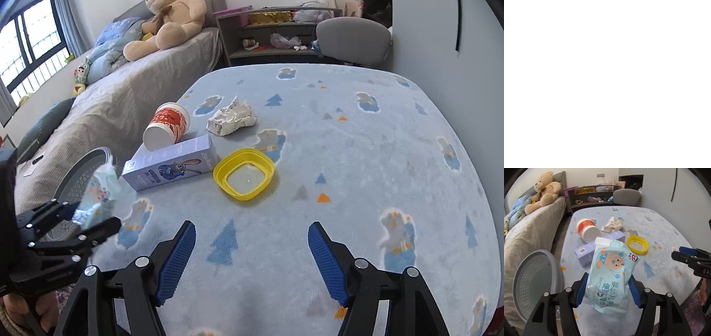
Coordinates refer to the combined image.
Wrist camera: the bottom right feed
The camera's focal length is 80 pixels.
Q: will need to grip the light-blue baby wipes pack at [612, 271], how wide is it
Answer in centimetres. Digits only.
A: 5
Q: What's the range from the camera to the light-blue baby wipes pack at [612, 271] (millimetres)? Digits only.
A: 95
